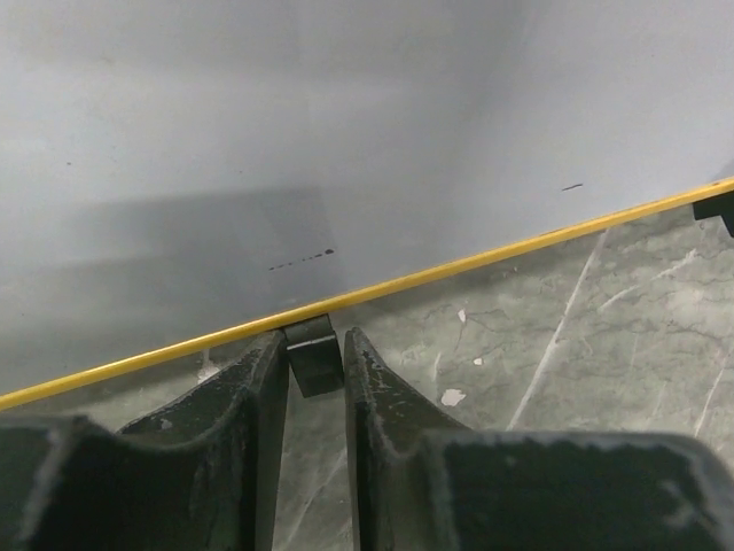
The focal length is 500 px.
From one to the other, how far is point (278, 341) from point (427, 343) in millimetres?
61

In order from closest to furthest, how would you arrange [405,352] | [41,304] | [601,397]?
[41,304]
[405,352]
[601,397]

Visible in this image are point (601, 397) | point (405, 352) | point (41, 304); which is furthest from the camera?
point (601, 397)

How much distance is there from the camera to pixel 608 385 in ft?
0.624

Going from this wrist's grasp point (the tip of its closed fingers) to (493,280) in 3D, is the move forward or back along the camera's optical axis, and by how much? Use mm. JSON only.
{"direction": "forward", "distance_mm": 26}

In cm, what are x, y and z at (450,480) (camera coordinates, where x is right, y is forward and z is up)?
(0.6, 3.5, -1.4)

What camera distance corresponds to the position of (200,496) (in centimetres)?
5.8

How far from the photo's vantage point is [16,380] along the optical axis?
0.130 meters

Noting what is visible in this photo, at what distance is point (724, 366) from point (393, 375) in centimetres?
17.1

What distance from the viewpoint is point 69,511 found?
1.40 inches

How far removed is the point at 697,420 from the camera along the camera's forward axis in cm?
20.3

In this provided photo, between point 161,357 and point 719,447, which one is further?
point 719,447

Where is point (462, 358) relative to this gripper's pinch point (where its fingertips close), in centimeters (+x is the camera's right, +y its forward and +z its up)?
(4.8, 2.5, -1.0)

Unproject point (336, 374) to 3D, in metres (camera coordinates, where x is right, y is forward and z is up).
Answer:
(-0.009, 0.142, -0.029)

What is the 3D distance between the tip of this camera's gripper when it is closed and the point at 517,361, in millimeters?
76

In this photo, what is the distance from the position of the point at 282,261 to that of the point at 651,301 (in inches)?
5.64

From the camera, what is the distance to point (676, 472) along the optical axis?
0.106 ft

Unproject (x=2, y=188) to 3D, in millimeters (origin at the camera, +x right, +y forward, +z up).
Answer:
(-100, 129, 24)

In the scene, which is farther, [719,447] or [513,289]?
[719,447]

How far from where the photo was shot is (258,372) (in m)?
0.102

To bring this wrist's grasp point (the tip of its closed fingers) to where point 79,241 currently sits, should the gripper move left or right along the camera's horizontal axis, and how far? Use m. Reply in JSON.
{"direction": "left", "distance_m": 0.065}

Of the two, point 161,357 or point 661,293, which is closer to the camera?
point 161,357

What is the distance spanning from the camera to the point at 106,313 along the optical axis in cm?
13.0

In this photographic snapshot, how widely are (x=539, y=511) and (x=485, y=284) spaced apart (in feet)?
0.483

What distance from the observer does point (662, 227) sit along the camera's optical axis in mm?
191

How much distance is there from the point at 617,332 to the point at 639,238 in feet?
0.117

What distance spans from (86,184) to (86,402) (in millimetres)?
65
